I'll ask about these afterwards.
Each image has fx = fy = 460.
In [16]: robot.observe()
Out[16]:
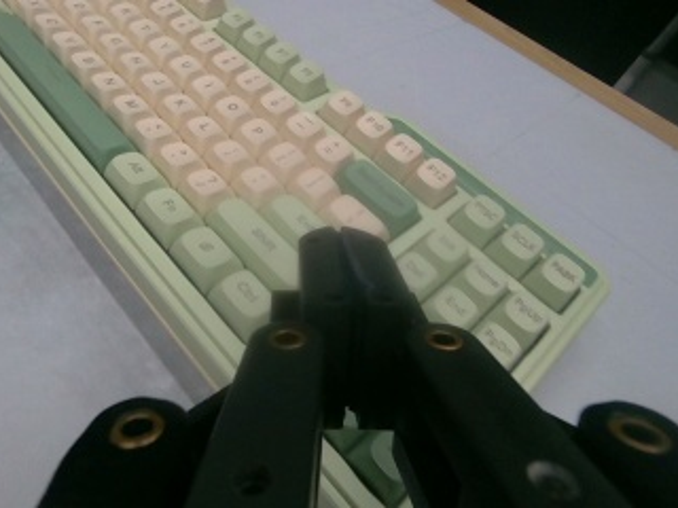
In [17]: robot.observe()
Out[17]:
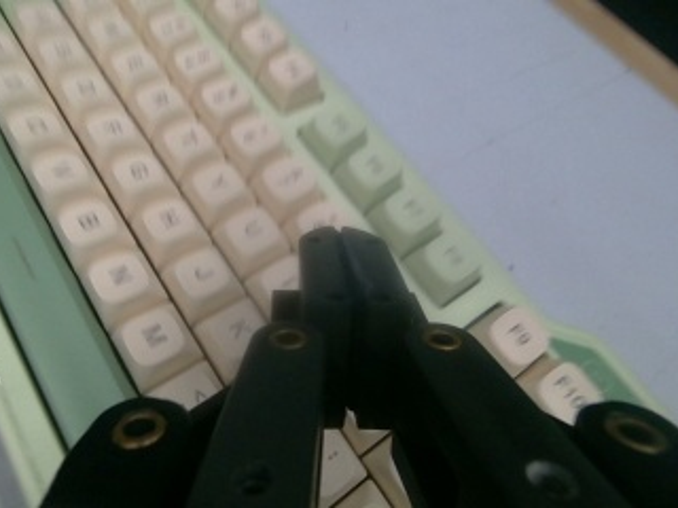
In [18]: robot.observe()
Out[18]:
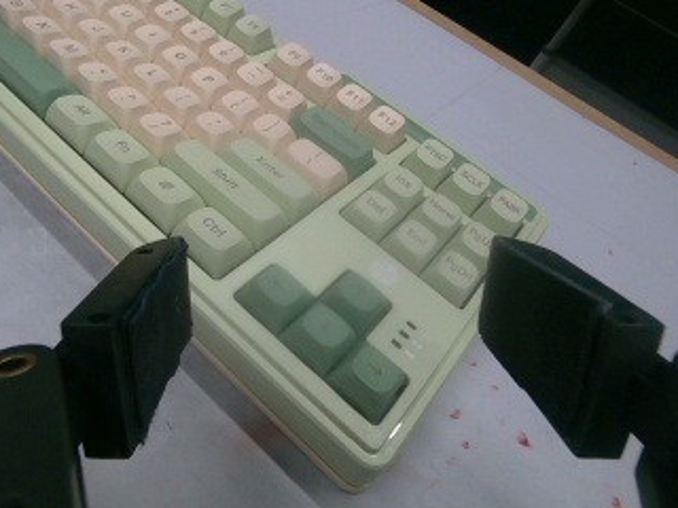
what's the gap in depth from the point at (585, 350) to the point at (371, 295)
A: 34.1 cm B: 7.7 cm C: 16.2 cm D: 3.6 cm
B
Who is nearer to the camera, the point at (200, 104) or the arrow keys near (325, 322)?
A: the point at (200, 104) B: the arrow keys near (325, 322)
B
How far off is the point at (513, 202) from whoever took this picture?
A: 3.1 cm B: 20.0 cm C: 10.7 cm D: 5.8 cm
B
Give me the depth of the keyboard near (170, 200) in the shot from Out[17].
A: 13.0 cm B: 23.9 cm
A
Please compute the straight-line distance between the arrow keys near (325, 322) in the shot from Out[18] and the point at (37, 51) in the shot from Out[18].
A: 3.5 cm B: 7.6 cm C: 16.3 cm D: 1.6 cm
C
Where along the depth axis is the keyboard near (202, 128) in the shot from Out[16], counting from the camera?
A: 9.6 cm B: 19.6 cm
B
